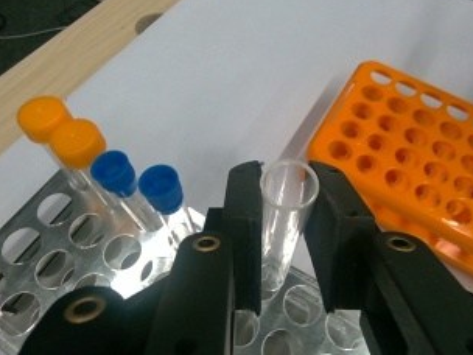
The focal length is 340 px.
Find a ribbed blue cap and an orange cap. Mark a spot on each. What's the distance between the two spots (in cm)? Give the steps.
Ribbed blue cap: pixel (159, 184), depth ≈ 13.6 cm
Orange cap: pixel (44, 112), depth ≈ 14.9 cm
Offset in the image plane ≈ 6.3 cm
Depth offset = 14.9 − 13.6 = 1.3 cm
Total distance = √(offset in the image plane² + depth offset²) = √(6.3² + 1.3²) = 6.4 cm
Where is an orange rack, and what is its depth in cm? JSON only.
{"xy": [465, 181], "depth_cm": 24.2}
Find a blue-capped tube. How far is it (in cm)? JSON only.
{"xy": [112, 172], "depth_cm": 14.2}
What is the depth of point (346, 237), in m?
0.078
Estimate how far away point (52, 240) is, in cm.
17.5
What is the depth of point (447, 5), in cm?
42.3
